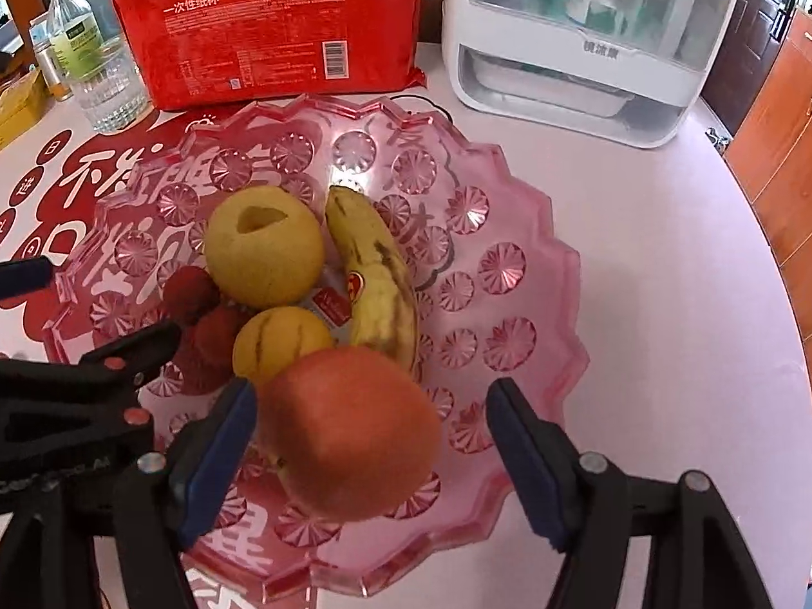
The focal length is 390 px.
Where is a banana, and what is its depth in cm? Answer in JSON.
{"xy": [382, 296], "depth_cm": 19.0}
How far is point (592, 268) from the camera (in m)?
0.248
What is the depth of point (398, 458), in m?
0.119
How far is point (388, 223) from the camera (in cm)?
24.5
